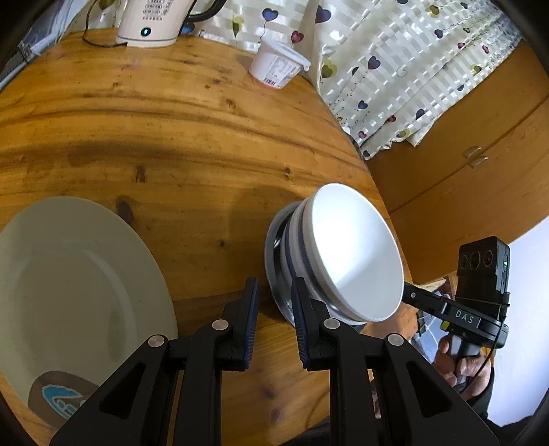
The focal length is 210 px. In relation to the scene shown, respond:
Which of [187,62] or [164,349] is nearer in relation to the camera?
[164,349]

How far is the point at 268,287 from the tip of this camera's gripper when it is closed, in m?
0.05

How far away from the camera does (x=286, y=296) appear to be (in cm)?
13.9

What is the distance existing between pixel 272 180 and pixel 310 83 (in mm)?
541

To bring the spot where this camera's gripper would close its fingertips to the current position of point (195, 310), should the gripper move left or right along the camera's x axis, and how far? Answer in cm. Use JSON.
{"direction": "left", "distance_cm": 5.6}

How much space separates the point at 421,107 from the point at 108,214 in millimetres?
1081

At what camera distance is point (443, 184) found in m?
0.72

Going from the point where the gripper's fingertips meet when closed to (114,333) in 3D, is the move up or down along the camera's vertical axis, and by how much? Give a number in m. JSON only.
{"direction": "down", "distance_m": 0.024}

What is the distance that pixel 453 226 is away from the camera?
2.269 ft

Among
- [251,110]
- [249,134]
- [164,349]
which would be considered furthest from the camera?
[251,110]

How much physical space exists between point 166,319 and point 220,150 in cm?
18.1

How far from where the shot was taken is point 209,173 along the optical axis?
19.6 centimetres

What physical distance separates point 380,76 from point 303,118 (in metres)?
0.63

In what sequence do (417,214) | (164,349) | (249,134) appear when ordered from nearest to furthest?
1. (164,349)
2. (249,134)
3. (417,214)

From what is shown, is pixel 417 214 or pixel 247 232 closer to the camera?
pixel 247 232

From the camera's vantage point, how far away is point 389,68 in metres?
0.58

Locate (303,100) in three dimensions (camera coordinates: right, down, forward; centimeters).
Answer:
(7.2, -30.9, 43.0)

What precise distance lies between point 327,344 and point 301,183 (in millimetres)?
224

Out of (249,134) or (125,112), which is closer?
(125,112)

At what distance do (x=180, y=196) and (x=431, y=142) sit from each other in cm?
109.2

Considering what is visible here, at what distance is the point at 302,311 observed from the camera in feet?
0.29

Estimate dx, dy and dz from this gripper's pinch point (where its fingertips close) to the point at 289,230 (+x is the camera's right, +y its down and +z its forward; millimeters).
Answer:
(11, -34, 7)

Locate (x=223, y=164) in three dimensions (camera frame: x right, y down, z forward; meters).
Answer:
(-0.052, -0.069, 0.210)

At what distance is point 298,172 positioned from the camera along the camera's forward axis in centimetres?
27.6

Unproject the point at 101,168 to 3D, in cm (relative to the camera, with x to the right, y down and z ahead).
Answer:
(-15.0, -5.3, 13.3)

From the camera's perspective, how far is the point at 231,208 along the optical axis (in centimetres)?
19.3

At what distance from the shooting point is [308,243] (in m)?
0.12
